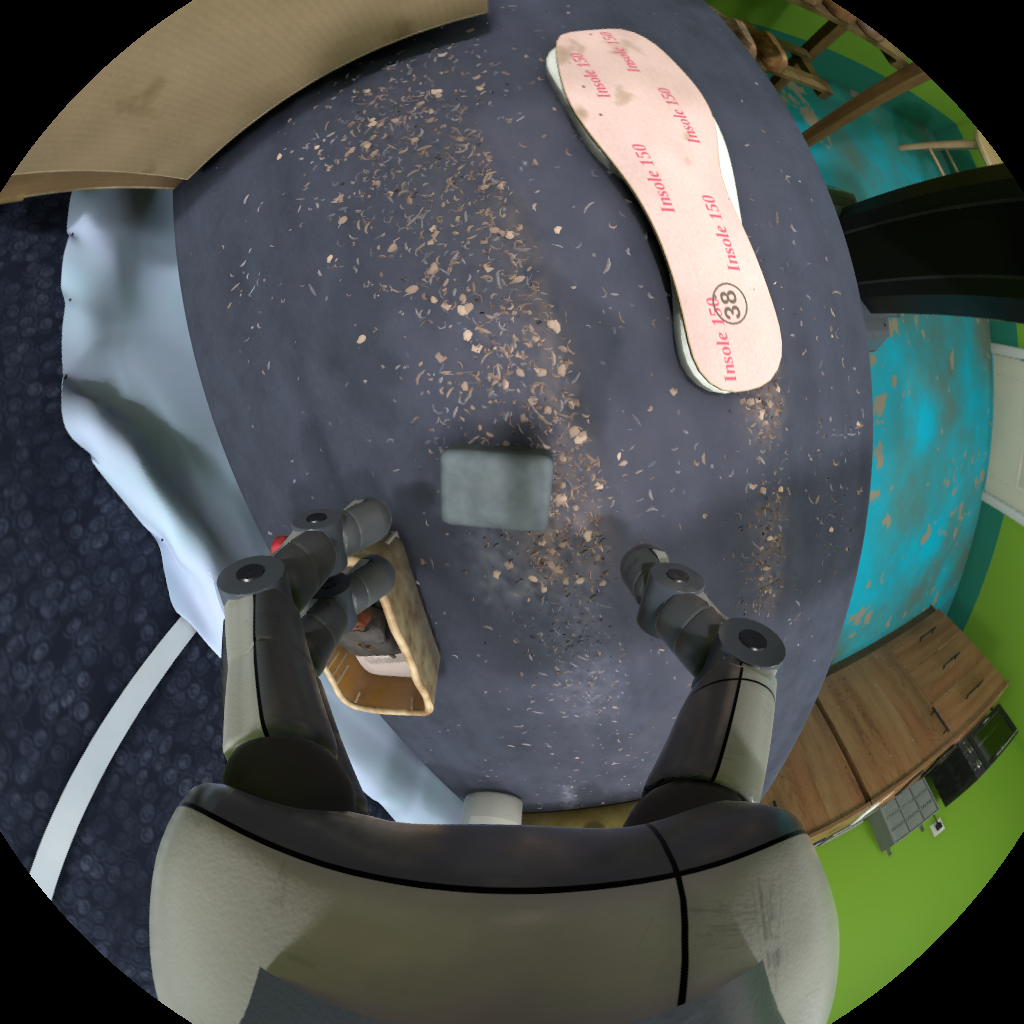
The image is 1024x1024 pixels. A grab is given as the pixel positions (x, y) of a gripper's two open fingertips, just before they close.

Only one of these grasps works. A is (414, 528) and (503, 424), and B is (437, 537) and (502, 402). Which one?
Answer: B

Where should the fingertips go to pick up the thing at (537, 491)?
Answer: [[496, 535], [499, 422]]

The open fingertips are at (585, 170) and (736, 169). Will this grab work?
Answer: Yes

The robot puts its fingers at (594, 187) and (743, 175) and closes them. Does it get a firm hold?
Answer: Yes

